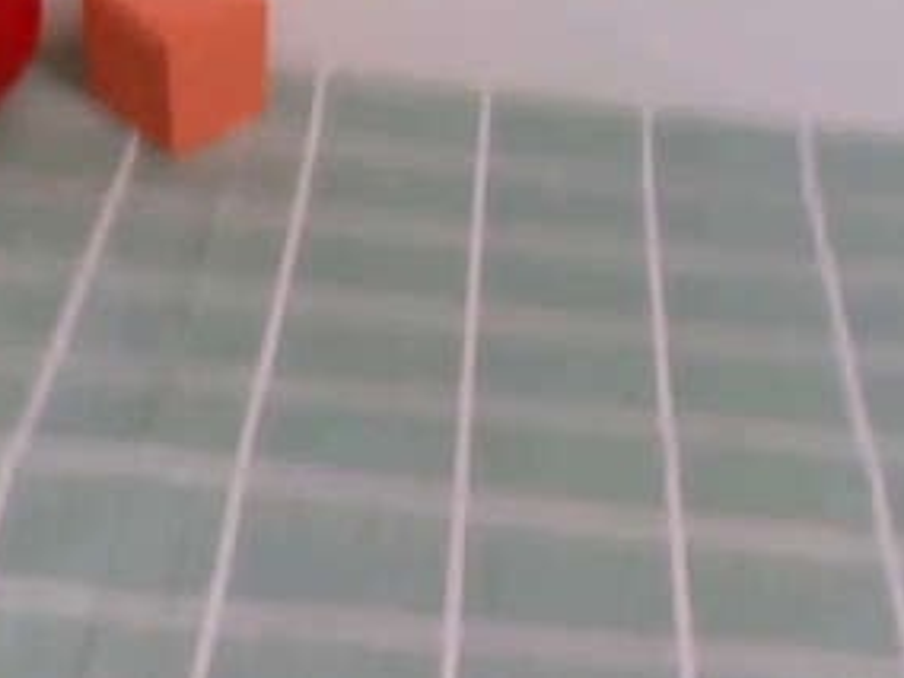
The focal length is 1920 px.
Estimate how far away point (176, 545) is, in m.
0.40
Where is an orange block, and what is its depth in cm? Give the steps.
Location: (173, 20)
Opposite edges: (87, 46), (265, 46)
Apparent size = 265 - 87 = 178 px
True size ≈ 4.8 cm
Distance from the camera = focal length * true size / apparent size = 1920 * 4.8 / 178 = 51.8 cm
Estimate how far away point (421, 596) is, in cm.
40.4
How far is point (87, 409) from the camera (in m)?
0.44
